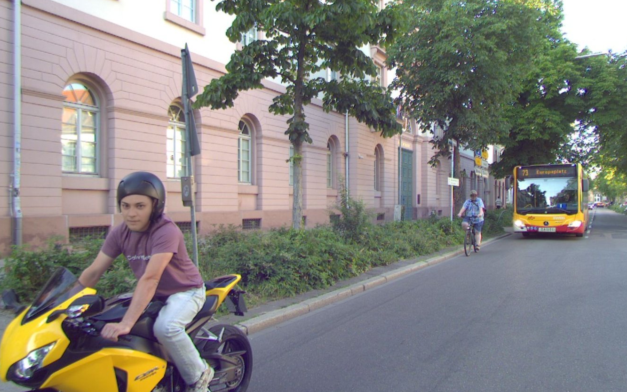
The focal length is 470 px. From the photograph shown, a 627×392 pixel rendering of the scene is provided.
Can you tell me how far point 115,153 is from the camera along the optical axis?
1190cm

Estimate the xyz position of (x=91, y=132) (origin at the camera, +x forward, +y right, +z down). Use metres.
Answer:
(11.88, -5.65, -1.54)

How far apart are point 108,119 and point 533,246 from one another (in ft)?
43.1

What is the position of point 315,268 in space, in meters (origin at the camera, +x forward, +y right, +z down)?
(7.91, 0.03, 1.18)

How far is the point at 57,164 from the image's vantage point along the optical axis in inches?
419

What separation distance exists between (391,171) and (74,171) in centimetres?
1800

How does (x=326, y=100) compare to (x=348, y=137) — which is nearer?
(x=326, y=100)

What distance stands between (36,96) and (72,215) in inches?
104

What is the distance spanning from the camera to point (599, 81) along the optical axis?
94.8ft

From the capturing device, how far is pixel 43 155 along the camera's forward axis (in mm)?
10378

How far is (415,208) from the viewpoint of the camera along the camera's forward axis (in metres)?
31.3

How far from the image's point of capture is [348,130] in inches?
894

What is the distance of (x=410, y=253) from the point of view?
479 inches

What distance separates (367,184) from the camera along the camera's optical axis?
23427 mm

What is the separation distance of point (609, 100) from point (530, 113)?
178 inches

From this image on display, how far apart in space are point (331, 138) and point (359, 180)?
7.87 feet

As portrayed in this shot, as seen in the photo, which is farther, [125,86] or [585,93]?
[585,93]

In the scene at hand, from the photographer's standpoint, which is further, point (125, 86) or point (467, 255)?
point (467, 255)

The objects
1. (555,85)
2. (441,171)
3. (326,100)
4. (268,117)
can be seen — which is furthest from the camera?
(441,171)

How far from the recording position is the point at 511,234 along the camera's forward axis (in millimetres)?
21114

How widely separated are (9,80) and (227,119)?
674 cm

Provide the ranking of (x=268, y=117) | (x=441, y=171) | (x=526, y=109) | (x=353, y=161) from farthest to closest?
(x=441, y=171) > (x=526, y=109) > (x=353, y=161) > (x=268, y=117)

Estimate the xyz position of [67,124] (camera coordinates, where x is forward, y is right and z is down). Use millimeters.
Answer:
(11345, -5986, -1676)
